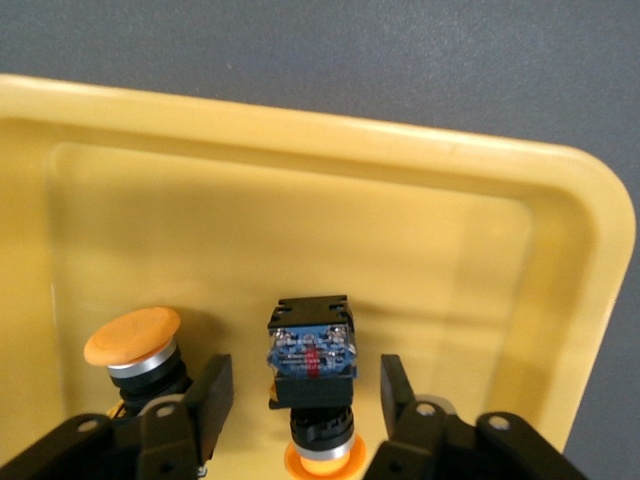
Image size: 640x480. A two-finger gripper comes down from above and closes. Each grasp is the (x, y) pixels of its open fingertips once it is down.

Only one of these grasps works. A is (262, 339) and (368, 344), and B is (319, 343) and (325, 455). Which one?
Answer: A

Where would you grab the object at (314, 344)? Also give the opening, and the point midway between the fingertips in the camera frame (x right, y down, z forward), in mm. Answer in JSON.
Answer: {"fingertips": [[252, 345], [378, 341]], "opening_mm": 59, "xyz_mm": [-3, 47, 180]}

